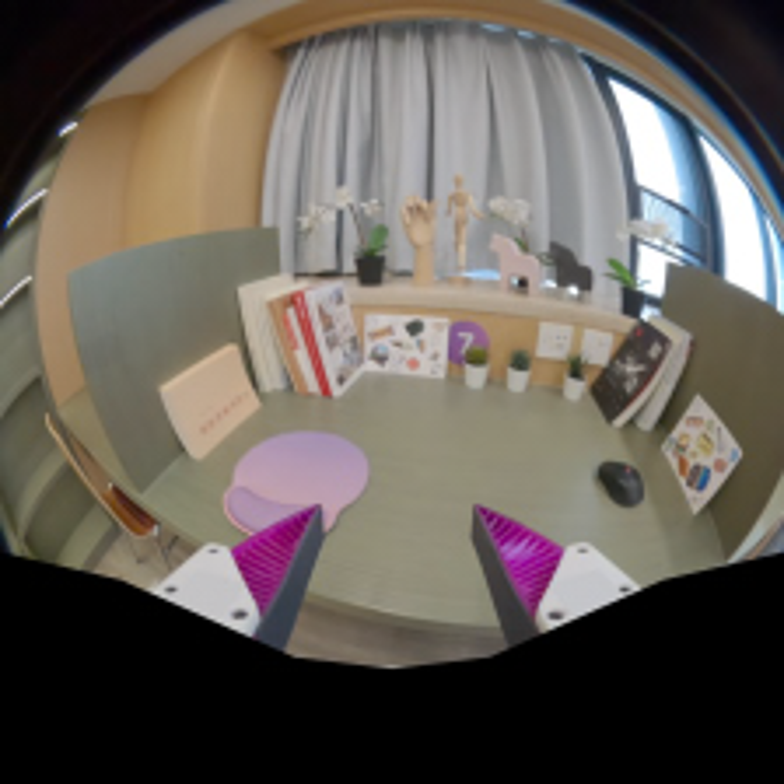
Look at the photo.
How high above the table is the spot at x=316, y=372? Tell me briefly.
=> Its height is 6.0 cm.
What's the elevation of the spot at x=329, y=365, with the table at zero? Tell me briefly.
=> It's 7.8 cm up.
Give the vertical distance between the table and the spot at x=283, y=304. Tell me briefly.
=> Its height is 21.2 cm.
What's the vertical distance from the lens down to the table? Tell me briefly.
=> It's 33.7 cm up.
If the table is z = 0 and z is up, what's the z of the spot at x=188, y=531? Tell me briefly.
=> Its height is 0.0 cm.
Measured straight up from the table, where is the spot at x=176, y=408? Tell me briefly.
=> It's 10.5 cm up.
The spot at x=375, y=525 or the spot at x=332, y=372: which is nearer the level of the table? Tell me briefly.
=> The spot at x=375, y=525 is lower.
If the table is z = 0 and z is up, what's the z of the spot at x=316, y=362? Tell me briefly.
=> It's 8.4 cm up.
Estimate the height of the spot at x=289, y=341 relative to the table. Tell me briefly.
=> Its height is 13.2 cm.
